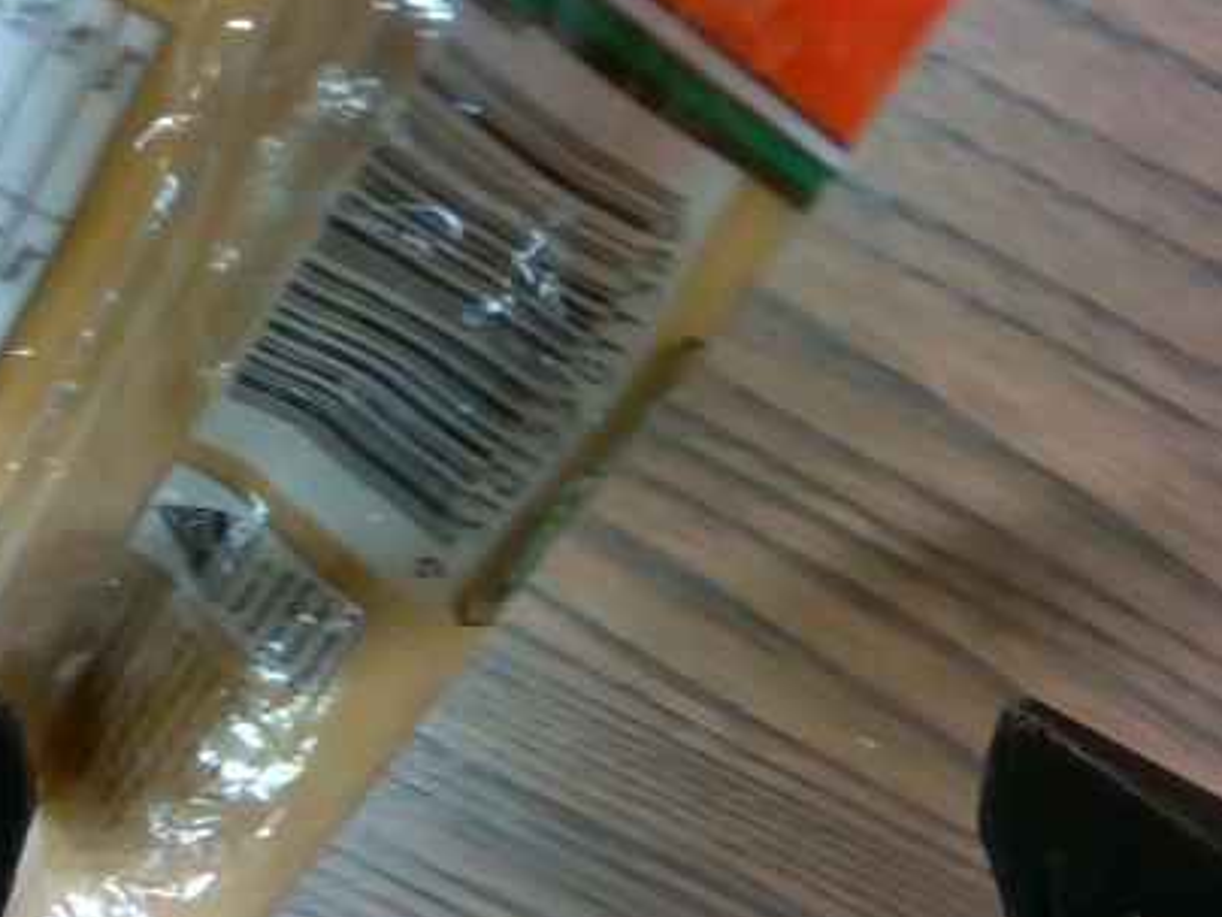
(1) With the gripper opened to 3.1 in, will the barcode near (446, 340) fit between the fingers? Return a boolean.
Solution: true
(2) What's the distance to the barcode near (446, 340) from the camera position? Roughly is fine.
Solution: about 10 cm
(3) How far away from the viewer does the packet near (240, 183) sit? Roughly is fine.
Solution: about 9 cm
